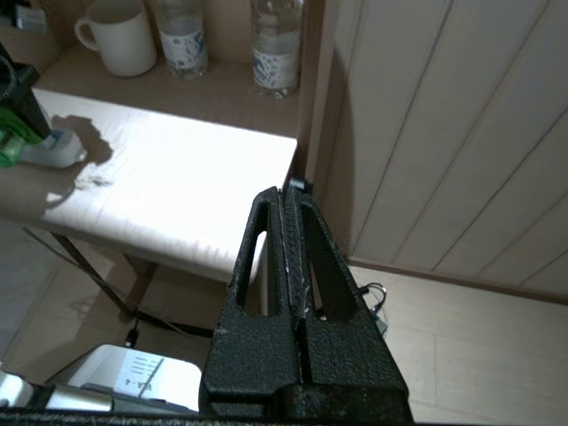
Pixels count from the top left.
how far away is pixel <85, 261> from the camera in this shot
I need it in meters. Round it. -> Roughly 0.82 meters.
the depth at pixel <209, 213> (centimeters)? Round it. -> Roughly 48 centimeters.
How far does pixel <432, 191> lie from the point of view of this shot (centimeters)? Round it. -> Roughly 88 centimeters.
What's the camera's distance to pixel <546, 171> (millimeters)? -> Roughly 758 millimeters.
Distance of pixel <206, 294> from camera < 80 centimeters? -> No.
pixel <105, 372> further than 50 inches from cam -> No.
